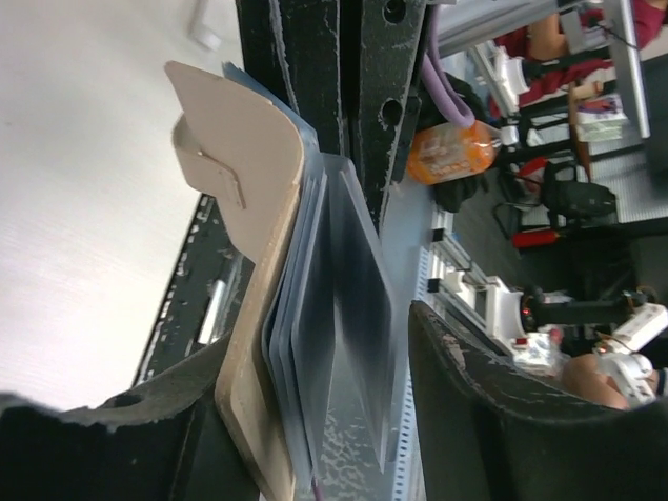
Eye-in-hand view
The camera is separated from the spot at pixel (420,229) by 894 mm.
Looking through the camera, the spot at pixel (145,343) is about 421 mm away.
In camera coordinates, the spot at pixel (214,446) has a depth of 76 mm.
Measured in 3D, the distance from the spot at pixel (420,229) to the spot at pixel (222,437) is 838 mm.
